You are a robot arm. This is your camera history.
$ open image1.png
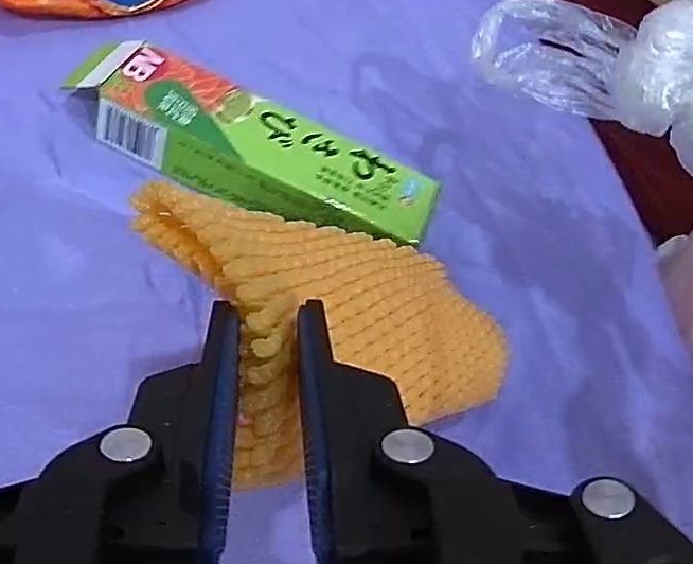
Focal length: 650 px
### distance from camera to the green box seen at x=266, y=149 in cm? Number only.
25.7

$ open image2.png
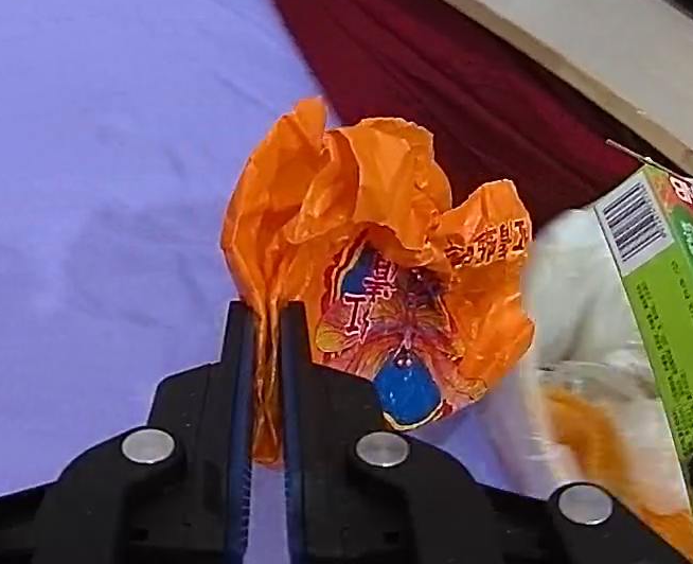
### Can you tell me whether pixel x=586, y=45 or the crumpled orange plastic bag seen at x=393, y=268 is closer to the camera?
crumpled orange plastic bag seen at x=393, y=268

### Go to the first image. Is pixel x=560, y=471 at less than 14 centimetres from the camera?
no

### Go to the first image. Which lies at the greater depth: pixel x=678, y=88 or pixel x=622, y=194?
pixel x=622, y=194

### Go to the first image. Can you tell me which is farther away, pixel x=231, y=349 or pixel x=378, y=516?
pixel x=231, y=349

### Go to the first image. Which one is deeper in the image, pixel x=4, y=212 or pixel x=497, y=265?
pixel x=497, y=265

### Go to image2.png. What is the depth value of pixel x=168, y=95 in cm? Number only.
37.6

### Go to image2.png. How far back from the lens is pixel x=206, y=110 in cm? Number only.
37.7

